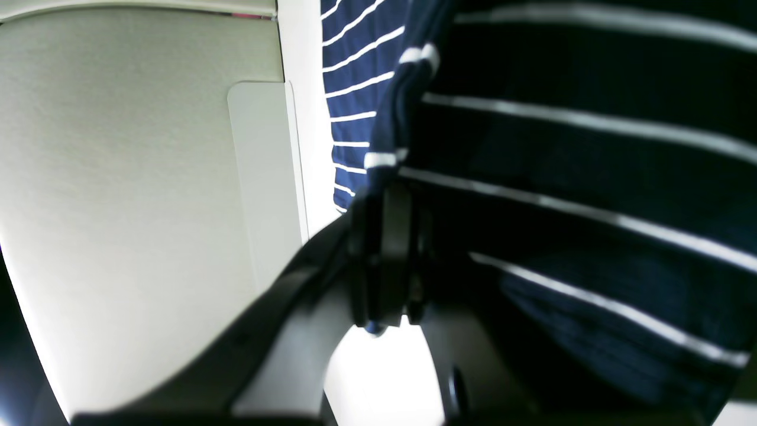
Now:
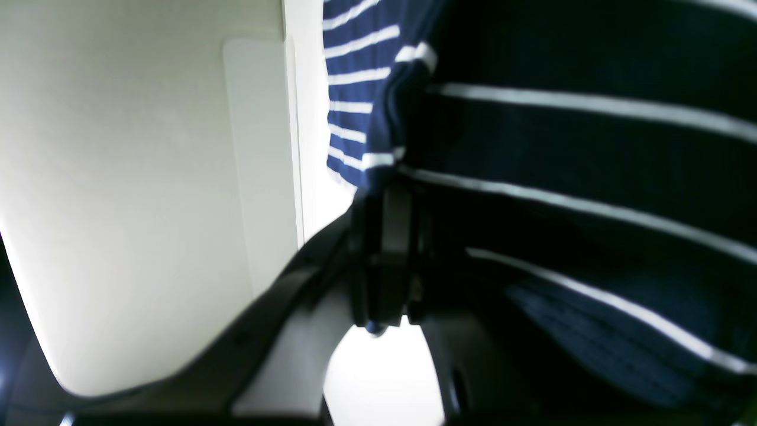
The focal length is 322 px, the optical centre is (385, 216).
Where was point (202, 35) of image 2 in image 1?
[208, 83]
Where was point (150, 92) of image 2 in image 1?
[160, 138]
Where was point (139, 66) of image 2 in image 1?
[150, 115]
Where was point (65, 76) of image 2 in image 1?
[80, 128]
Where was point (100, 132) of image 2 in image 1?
[113, 178]
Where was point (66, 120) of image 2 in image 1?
[80, 169]
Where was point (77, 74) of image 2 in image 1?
[91, 125]
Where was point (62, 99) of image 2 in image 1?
[76, 150]
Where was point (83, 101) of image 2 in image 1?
[96, 150]
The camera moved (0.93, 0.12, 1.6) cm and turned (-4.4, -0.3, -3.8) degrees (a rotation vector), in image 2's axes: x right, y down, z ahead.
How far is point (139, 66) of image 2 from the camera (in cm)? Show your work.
In image 1: (150, 115)
Lens distortion: small
With the camera's turn undone = (150, 115) rotated by (4.4, 0.3, 3.8) degrees = (154, 72)
Parallax in x = 154 − 139 = 15 px
Pixels from centre = 154 − 385 = -231 px
Depth = (focal length × move right − pixels from centre × move ahead) ÷ parallax = (322 × 0.93 − (-231) × 1.6) ÷ 15 = (299.46 − (-369.6)) ÷ 15 = 669.06 ÷ 15 = 44.6 cm
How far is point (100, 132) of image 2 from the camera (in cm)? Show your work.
In image 1: (113, 178)
Lens distortion: small
With the camera's turn undone = (113, 178) rotated by (4.4, 0.3, 3.8) degrees = (116, 135)
Parallax in x = 116 − 100 = 16 px
Pixels from centre = 116 − 385 = -269 px
Depth = (focal length × move right − pixels from centre × move ahead) ÷ parallax = (322 × 0.93 − (-269) × 1.6) ÷ 16 = (299.46 − (-430.4)) ÷ 16 = 729.86 ÷ 16 = 45.6 cm
